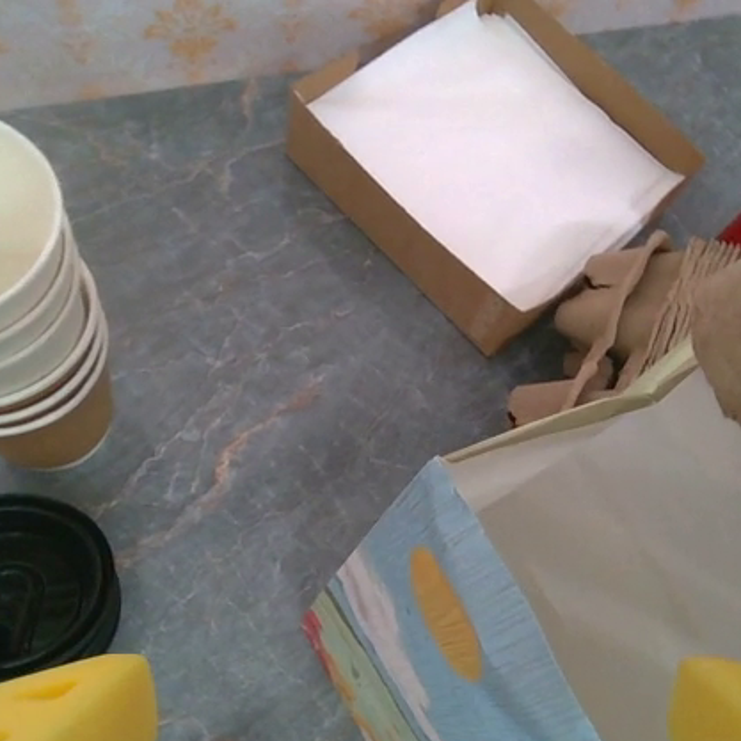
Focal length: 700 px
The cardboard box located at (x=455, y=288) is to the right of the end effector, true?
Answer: yes
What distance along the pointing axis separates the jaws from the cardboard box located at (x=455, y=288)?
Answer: 35.8 centimeters
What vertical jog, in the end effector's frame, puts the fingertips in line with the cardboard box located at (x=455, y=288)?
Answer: 3.9 centimeters down
